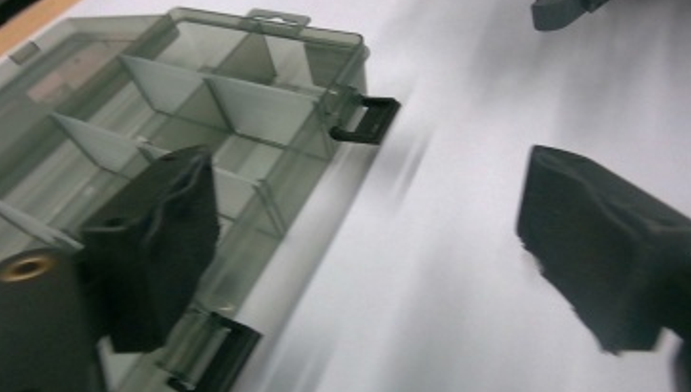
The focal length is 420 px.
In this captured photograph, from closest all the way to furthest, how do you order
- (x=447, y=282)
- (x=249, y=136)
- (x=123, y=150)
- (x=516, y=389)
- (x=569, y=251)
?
(x=569, y=251), (x=516, y=389), (x=447, y=282), (x=123, y=150), (x=249, y=136)

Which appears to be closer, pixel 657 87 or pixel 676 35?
pixel 657 87

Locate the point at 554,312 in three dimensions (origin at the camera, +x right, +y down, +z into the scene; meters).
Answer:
(0.079, 0.044, 0.157)

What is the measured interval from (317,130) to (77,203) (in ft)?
0.46

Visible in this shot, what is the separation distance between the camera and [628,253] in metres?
0.07

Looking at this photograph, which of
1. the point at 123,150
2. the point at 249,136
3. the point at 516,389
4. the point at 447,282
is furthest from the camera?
the point at 249,136

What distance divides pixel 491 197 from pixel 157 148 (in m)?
0.15

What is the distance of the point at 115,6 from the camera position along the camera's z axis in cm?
35.2

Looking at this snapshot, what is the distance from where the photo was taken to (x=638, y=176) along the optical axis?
18.5 centimetres

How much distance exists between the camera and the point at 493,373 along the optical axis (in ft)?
0.48

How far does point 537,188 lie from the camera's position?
92 millimetres

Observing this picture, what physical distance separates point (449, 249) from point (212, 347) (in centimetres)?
10.1

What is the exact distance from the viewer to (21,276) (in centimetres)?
6.6

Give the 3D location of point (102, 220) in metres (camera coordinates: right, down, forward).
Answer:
(-0.041, 0.004, 0.070)

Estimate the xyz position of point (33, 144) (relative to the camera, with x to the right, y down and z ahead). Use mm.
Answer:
(-152, -25, 198)

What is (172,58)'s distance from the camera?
0.858 ft

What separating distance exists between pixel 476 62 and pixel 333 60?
0.09m

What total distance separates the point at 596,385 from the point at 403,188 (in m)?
0.11

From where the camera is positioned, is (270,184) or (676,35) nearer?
(270,184)

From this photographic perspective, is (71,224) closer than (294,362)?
No

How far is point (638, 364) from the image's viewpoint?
143 mm

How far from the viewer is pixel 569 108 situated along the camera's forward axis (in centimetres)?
21.5

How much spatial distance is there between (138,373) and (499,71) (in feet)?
0.74
